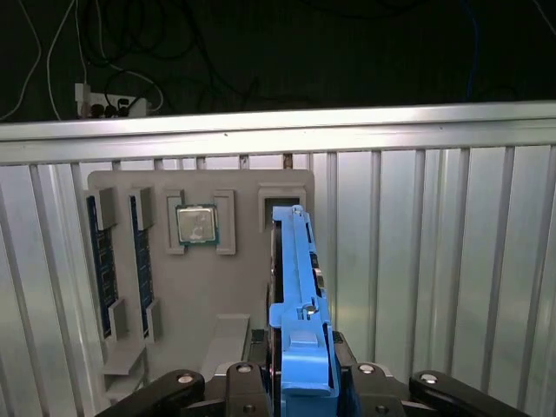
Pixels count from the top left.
Q1. Which of the grey tray and the disk is the camera farther from?
Options: the disk | the grey tray
A1. the grey tray

Q2. Camera-to-memory sticks range?
Options: 0.199m | 0.310m
A2. 0.310m

Q3. how far the disk near (295, 277) from the grey tray near (227, 294)
Options: 0.187m | 0.285m
A3. 0.187m

Q4. How broad is the square chip?
Options: 0.013m | 0.008m | 0.036m | 0.021m
A4. 0.036m

